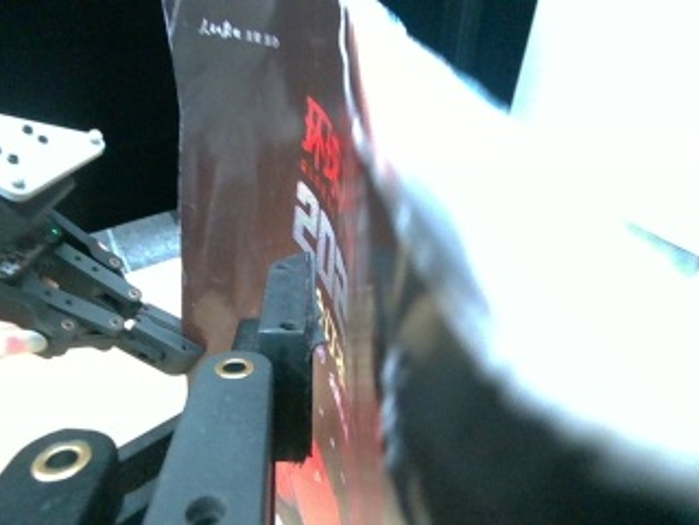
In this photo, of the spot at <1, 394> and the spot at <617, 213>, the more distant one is the spot at <617, 213>.
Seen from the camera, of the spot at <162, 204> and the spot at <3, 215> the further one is the spot at <162, 204>.
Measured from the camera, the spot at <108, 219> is 135.5 centimeters away.
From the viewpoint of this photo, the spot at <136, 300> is 25.1 centimeters away.
